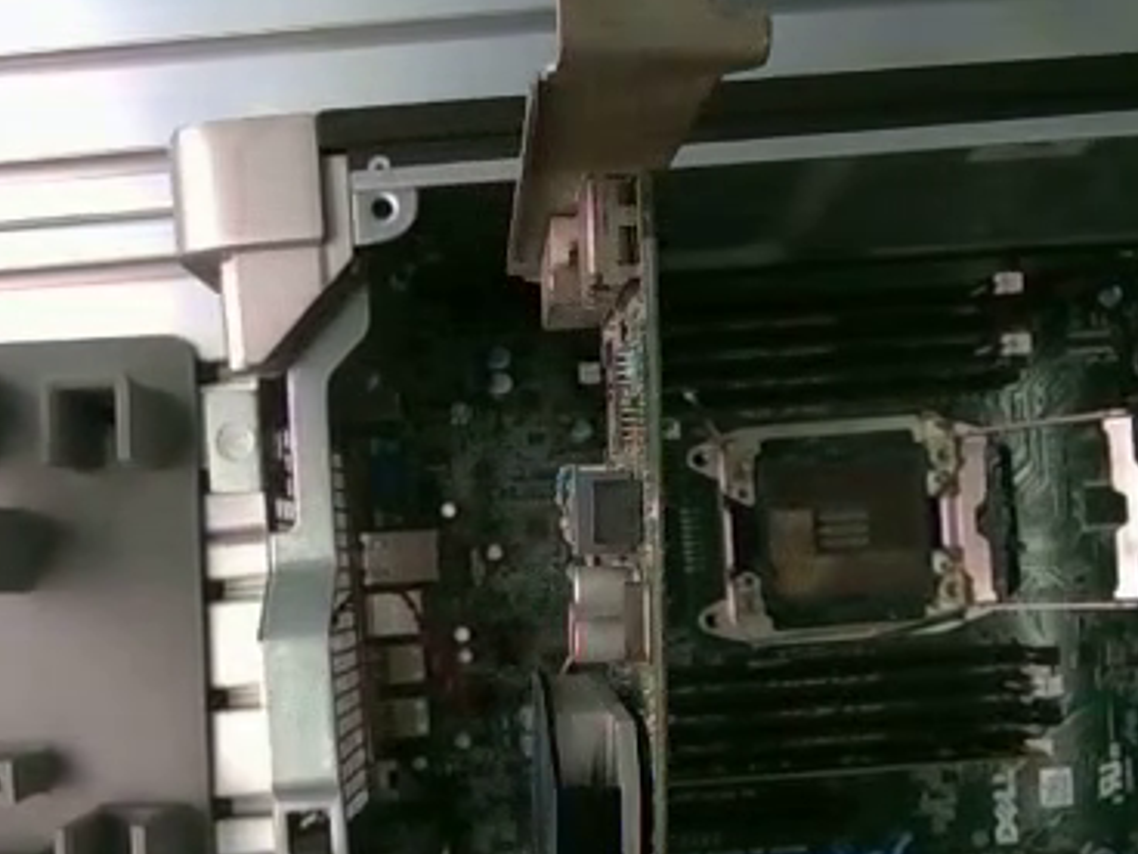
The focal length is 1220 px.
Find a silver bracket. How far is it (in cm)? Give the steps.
Pixel: (261, 208)
Endpoints: (254, 121), (276, 362)
Size in the image = √((276 − 254)² + (362 − 121)²) = 242 px
Physical size ≈ 5.4 cm
Distance = focal length × physical size ÷ size in the image = 1220 × 5.4 ÷ 242 = 27.2 cm
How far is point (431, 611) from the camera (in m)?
0.41
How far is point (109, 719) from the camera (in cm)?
44.1
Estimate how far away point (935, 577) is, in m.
0.42
